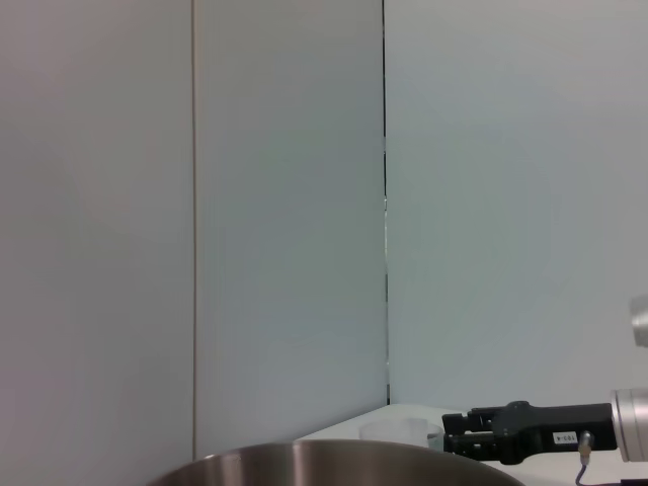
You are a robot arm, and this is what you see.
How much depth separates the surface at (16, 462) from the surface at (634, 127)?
0.29 metres
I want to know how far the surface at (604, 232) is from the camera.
0.79 metres
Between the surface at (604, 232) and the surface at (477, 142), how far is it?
0.22 metres
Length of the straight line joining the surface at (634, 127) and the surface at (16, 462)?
0.77 metres
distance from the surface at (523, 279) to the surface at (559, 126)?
0.21 metres
